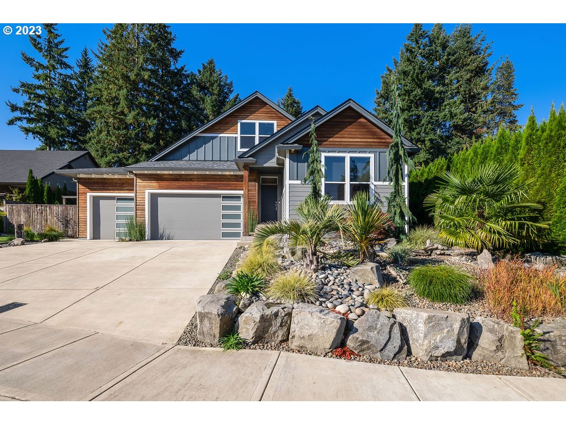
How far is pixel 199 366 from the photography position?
298 cm

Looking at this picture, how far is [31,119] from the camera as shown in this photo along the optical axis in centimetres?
2852

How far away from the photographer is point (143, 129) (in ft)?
75.6

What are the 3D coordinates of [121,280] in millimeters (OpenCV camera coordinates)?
(-3382, 1416, 5762)

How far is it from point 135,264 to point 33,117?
32.8m

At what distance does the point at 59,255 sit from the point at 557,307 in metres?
11.3

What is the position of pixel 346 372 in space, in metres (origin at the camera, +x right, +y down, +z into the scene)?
(0.68, 1.72, 2.97)

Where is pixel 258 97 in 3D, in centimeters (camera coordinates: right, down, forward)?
(-125, -582, 1398)

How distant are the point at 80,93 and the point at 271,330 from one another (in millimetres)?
37562

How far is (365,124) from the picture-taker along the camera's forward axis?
372 inches

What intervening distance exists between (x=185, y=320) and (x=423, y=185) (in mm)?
11692

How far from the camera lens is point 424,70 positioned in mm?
23672

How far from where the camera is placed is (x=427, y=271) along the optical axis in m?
4.41

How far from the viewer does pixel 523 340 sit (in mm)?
3234

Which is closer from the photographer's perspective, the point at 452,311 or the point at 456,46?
the point at 452,311

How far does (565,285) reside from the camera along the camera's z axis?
3.95m

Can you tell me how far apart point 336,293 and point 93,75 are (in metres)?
35.9

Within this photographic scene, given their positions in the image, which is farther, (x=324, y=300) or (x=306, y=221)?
(x=306, y=221)

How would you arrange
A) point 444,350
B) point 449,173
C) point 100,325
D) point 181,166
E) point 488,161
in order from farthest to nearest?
point 181,166, point 488,161, point 449,173, point 100,325, point 444,350

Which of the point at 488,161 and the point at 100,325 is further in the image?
the point at 488,161

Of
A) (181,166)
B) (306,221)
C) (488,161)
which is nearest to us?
(306,221)

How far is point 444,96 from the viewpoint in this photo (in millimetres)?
23312

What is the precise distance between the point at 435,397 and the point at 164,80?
28651 millimetres
